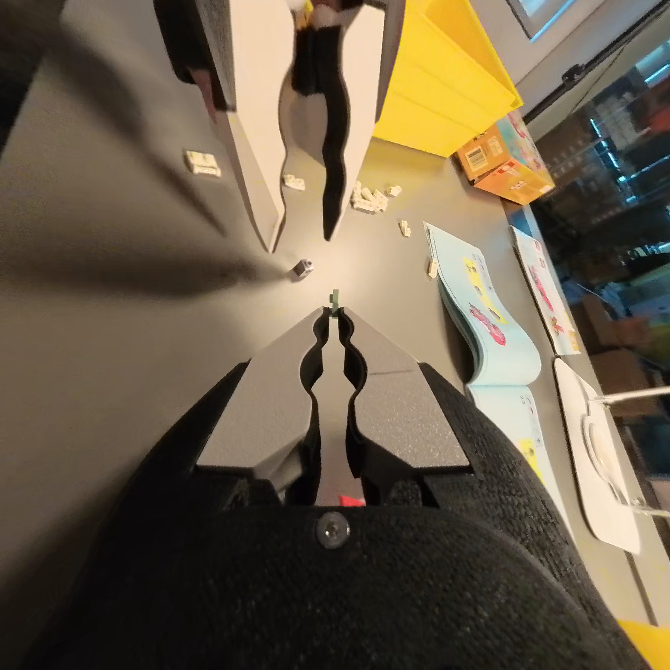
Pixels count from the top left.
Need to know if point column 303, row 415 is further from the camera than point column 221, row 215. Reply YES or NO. NO
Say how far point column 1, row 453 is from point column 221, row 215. 0.145 meters
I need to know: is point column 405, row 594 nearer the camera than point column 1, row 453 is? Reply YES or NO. YES
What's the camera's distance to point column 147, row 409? 0.121 meters
